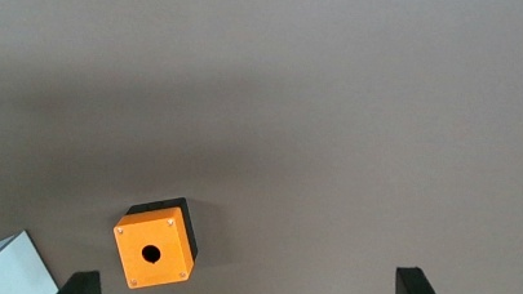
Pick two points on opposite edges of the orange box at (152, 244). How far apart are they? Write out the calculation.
Real span ≈ 8.7 cm
Endpoints: (119, 252), (193, 235)
Apparent span = √((193 − 119)² + (252 − 235)²) = 76 px
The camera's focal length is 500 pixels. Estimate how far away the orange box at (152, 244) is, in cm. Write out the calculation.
Depth = focal length × real span ÷ apparent span = 500 × 8.7 ÷ 76 = 57.2 cm
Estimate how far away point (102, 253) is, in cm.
63.5
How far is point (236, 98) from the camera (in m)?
0.596
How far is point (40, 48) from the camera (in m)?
0.592
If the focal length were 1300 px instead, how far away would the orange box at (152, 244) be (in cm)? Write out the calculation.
Depth = focal length × real span ÷ apparent span = 1300 × 8.7 ÷ 76 = 148.8 cm
